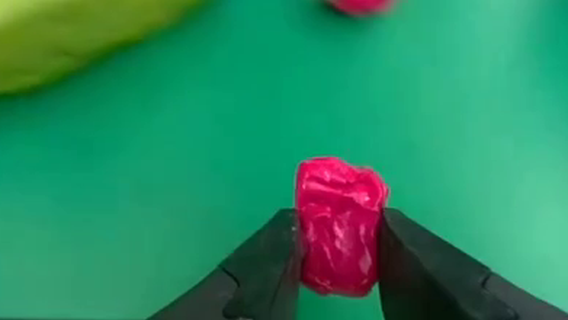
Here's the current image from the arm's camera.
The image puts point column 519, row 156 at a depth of 7.1 inches.
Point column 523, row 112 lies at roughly 7.5 inches from the camera.
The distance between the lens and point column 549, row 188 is 6.9 inches.
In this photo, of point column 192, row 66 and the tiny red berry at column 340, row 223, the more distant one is point column 192, row 66.
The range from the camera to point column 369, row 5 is 7.4 inches.
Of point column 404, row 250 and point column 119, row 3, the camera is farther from point column 119, row 3.
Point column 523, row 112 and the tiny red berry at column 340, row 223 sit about 5.1 inches from each other.
